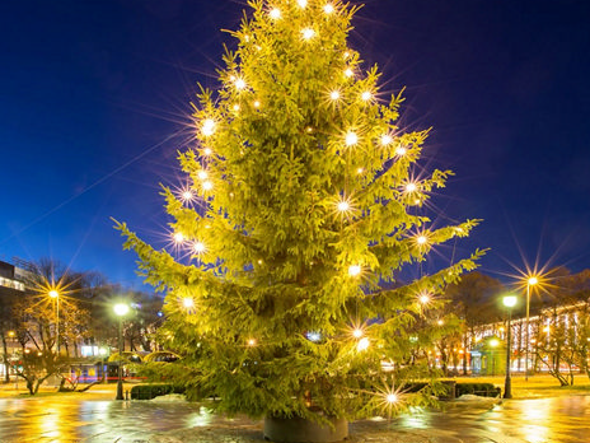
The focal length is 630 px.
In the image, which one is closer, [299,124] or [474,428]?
[299,124]

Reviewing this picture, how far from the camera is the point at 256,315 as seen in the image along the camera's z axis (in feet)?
44.2

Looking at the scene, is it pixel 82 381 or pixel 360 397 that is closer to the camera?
pixel 360 397

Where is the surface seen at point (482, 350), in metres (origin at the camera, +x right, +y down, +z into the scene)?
(17.63, 12.11, 60.34)

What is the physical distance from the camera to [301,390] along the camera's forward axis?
13699mm

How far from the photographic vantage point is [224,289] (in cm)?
1369

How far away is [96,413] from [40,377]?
22.1 metres

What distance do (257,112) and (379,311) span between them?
5252mm

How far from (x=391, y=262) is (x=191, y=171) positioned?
5.08m

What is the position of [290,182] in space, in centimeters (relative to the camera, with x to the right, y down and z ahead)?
(-9, -81, 1313)

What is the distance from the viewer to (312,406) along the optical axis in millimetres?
14080

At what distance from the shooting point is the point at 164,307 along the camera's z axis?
43.6ft

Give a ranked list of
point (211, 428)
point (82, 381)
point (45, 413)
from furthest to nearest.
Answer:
point (82, 381), point (45, 413), point (211, 428)

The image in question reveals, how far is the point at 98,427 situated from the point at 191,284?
21.5 ft

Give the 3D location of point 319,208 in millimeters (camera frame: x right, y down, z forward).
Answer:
(527, -290, 13548)

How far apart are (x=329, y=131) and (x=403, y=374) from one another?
566 centimetres

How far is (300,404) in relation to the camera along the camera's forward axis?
1315 cm

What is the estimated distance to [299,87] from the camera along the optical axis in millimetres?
13957

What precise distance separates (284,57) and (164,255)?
17.0 ft

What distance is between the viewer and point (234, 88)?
14.8m

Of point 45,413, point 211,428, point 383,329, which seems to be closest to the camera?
point 383,329

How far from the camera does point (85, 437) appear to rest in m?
15.1

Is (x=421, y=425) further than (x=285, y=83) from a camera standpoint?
Yes
